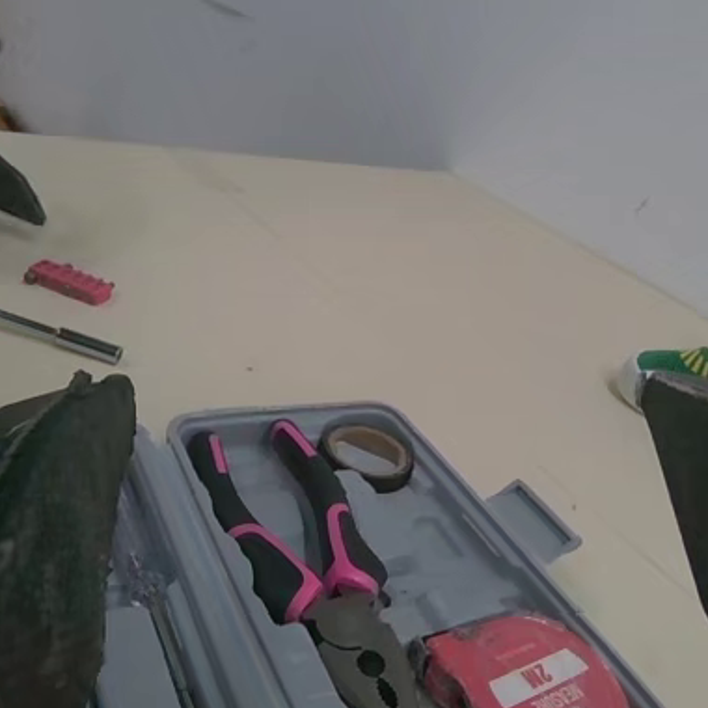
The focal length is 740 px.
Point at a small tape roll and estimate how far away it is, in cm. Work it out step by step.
Location: (369, 451)
Opposite edges: (327, 431), (409, 476)
Size in the image = √((409 - 327)² + (476 - 431)²) = 94 px
Real size ≈ 4.3 cm
Depth = focal length · real size / size in the image = 740 · 4.3 / 94 = 33.9 cm
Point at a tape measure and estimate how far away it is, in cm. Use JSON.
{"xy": [535, 703], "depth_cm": 22.3}
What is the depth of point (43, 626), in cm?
6.6
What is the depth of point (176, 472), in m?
0.282
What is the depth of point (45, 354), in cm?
36.3
